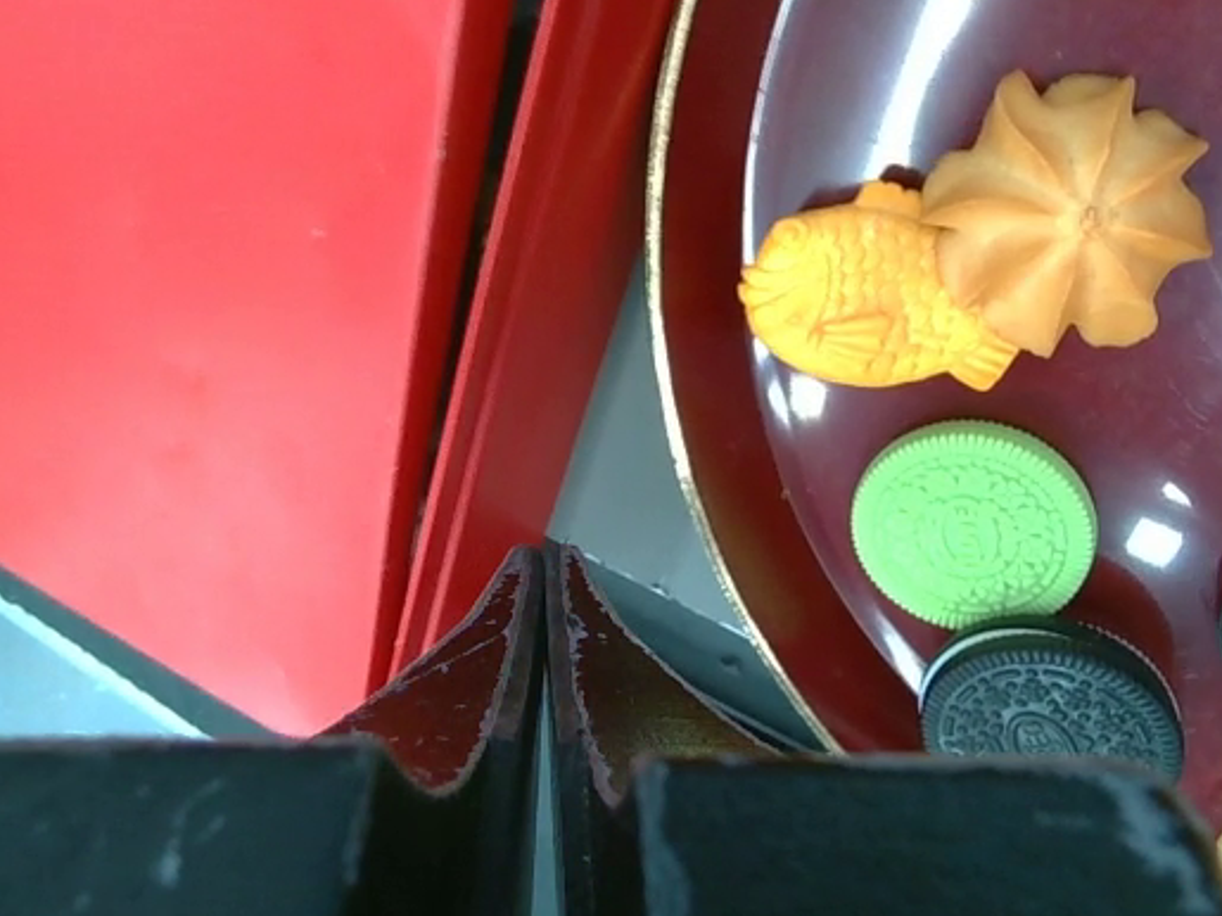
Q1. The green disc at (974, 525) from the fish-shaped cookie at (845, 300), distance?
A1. roughly 0.053 meters

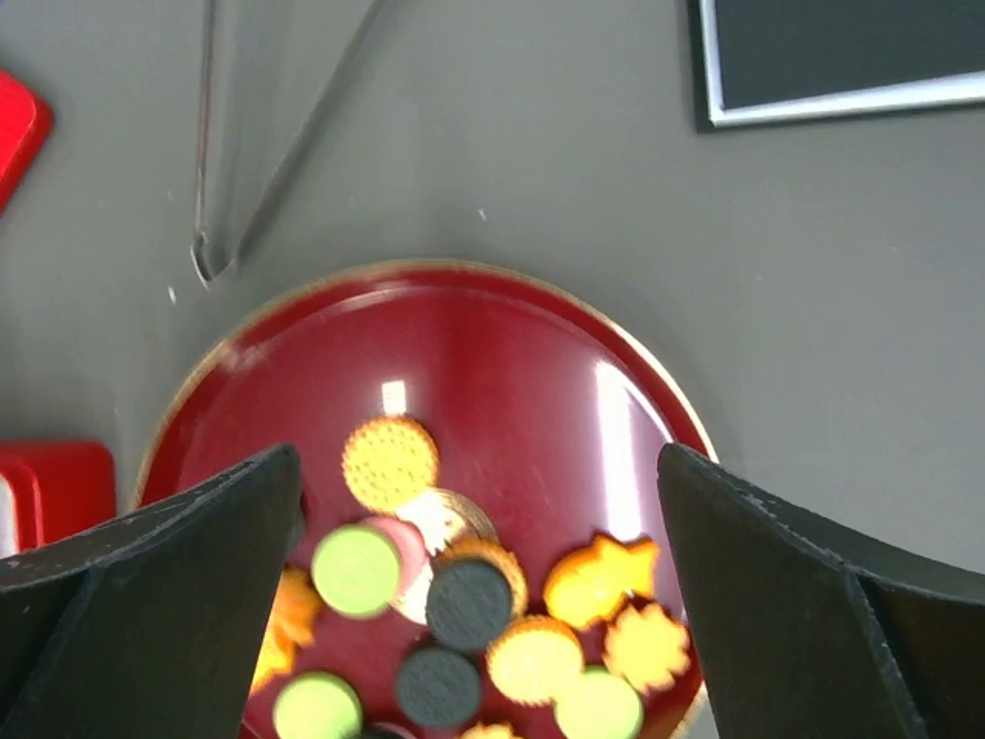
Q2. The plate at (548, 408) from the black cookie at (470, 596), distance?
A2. roughly 0.102 meters

